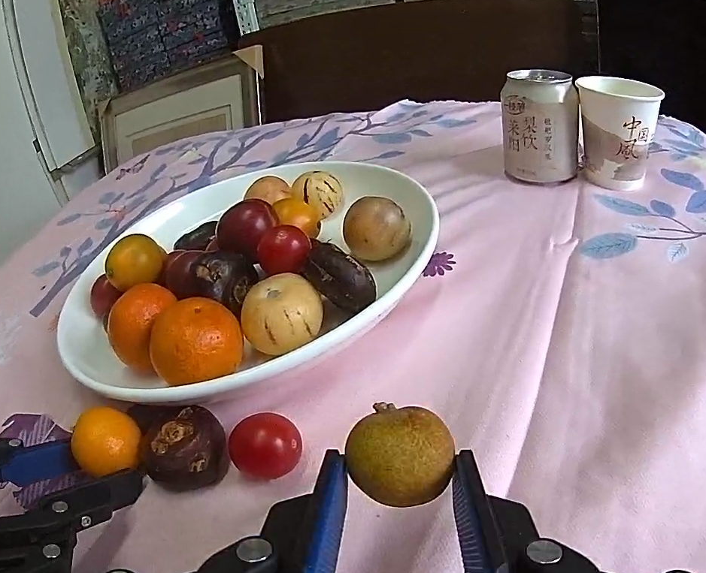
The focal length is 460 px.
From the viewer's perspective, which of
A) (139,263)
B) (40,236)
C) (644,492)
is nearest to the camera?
(644,492)

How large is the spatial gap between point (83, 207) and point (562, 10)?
3.420ft

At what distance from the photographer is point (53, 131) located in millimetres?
1254

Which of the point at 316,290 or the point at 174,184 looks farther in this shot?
the point at 174,184

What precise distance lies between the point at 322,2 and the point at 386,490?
1.285 m

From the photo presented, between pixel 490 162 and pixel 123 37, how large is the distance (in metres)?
1.531

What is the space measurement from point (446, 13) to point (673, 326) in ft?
3.399

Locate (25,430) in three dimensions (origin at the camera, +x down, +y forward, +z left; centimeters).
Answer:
(8.5, 24.0, 22.1)

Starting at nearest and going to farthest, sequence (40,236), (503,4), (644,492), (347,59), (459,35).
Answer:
(644,492) < (40,236) < (503,4) < (459,35) < (347,59)

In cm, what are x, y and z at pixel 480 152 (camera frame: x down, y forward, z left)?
(-13.2, 42.3, -12.0)

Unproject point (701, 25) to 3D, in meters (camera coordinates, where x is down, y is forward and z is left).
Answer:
(-0.605, 0.670, -0.714)

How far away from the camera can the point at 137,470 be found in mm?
186

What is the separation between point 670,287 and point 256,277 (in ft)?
0.771

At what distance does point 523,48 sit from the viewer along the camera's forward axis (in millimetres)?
945

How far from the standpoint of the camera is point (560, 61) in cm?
92.8

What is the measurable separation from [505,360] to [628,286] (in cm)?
9.1

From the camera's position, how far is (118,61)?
138.4 cm

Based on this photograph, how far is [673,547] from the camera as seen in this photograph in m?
0.113

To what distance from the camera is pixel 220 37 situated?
4.100ft

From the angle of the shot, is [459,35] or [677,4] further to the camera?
[459,35]

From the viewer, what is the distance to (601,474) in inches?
5.72

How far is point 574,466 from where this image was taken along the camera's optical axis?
0.152 meters

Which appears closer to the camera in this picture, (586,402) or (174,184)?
(586,402)
